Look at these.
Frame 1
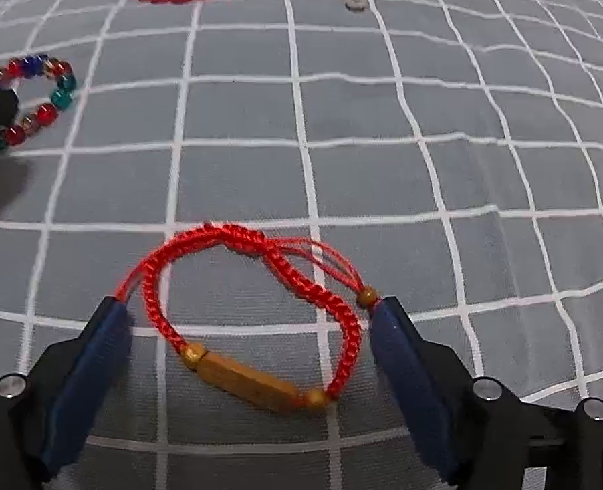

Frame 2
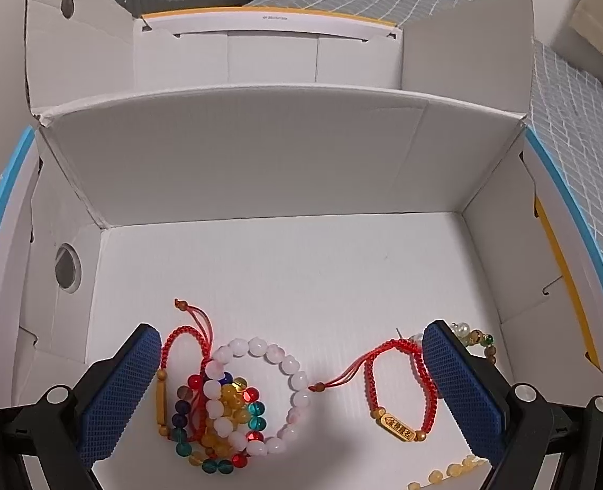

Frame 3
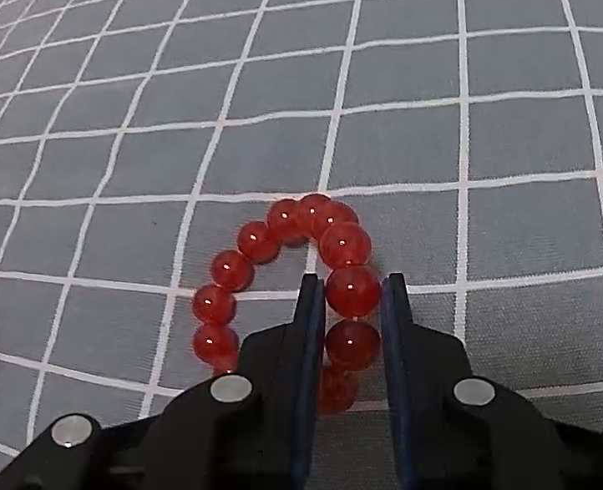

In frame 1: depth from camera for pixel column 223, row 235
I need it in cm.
13.4cm
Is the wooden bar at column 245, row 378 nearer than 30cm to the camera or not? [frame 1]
yep
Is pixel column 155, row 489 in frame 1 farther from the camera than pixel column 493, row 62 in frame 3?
nope
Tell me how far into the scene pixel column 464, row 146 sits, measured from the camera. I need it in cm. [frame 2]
21.1cm
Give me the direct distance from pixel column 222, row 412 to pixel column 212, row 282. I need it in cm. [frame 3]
10.6cm
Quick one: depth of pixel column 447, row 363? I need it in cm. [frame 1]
8.9cm
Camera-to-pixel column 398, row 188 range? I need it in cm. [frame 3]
17.6cm
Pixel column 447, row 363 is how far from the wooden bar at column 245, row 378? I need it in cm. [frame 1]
5.5cm
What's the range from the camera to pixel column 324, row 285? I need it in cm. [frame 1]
13.3cm
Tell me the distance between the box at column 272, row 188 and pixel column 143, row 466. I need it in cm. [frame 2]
21.3cm
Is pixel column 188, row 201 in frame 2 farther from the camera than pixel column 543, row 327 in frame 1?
yep
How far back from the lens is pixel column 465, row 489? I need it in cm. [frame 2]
16.3cm
